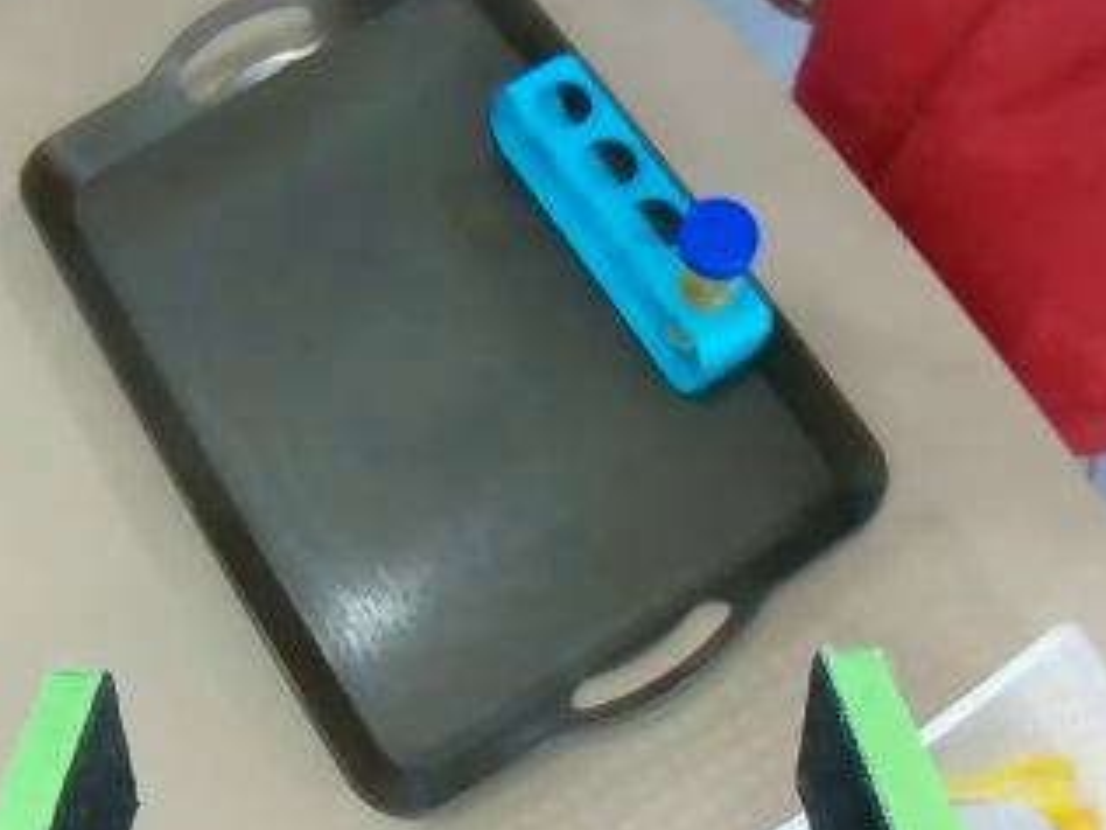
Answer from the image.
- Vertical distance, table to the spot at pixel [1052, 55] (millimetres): 116
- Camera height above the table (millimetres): 586
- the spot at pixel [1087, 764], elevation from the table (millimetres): 35
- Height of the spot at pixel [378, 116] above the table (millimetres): 0
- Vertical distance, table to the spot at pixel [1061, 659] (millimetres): 68
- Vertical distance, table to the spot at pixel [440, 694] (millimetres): 0
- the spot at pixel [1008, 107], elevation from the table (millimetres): 69
